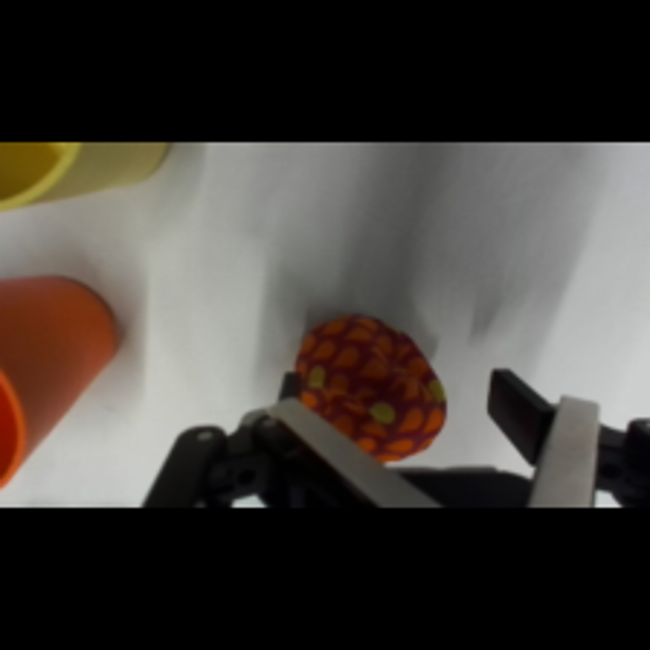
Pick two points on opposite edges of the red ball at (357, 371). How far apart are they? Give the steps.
Real size: about 7.1 cm
Opposite edges: (307, 334), (436, 432)
Size in the image = sqrt((436 - 307)^2 + (432 - 334)^2) = 162 px
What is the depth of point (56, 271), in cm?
17.3
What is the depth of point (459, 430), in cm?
20.6
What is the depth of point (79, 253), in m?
0.171
